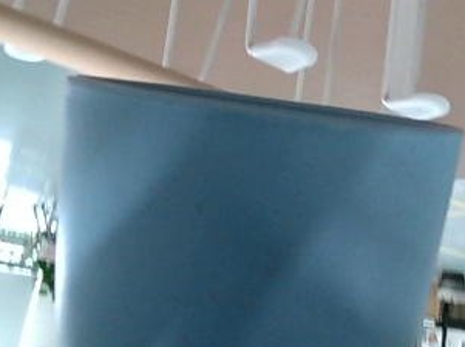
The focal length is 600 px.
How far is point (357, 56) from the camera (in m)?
0.590
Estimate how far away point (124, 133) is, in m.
0.086
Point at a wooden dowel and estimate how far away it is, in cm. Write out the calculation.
Position in the image: (6, 26)
Edge pixels: (37, 59), (50, 24)
Size in pixels = √((50 − 37)² + (59 − 24)²) = 37 px
Actual size ≈ 1.4 cm
Distance from the camera = focal length × actual size / size in pixels = 600 × 1.4 / 37 = 22.7 cm
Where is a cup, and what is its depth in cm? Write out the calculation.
Position in the image: (244, 298)
Edge pixels: (57, 291), (420, 334)
Size in pixels = √((420 − 57)² + (334 − 291)²) = 366 px
Actual size ≈ 6.1 cm
Distance from the camera = focal length × actual size / size in pixels = 600 × 6.1 / 366 = 10.0 cm
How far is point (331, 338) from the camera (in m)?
0.096
